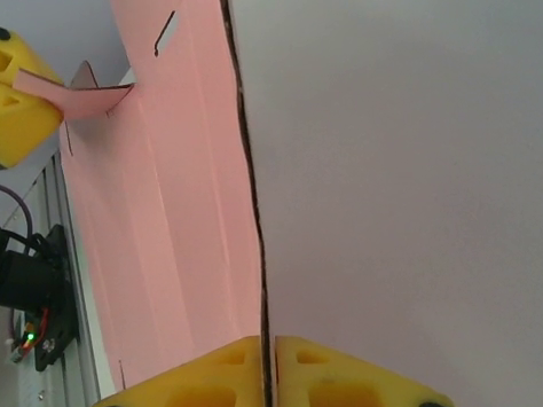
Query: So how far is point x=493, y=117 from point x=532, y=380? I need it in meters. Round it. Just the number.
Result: 0.13
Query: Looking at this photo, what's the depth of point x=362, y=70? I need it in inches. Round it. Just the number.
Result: 13
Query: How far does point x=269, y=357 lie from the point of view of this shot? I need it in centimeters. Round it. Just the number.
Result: 8
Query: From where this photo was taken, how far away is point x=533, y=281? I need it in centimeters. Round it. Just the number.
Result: 20
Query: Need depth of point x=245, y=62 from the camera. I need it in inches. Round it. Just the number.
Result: 18
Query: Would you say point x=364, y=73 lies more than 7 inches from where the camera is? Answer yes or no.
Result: Yes.
